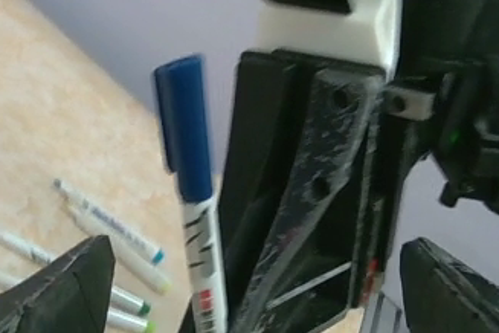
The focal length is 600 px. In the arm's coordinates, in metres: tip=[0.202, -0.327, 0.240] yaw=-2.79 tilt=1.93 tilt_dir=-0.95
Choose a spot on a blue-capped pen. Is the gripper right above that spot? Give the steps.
Blue-capped pen: pixel (180, 96)
Where the gripper would land: below the image
Error right in the image ≈ -0.035 m
Error up in the image ≈ 0.023 m
Image right, in the arm's axes = (cos(yaw), sin(yaw)) = (cos(-2.79), sin(-2.79)) = (-0.939, -0.344)
Image up, in the arm's axes = (-sin(yaw), cos(yaw)) = (0.344, -0.939)
Move = error right × image right + error up × image up = -0.035 × (-0.939, -0.344) + 0.023 × (0.344, -0.939) = (0.041, -0.010) m
Target = tip + move = (0.202, -0.327) + (0.041, -0.010) = (0.243, -0.337) m
Length of the move = √(0.041² + (-0.010)²) = 0.042 m
Lined up (within 0.02 m)? 0.042 ≥ 0.02, so no
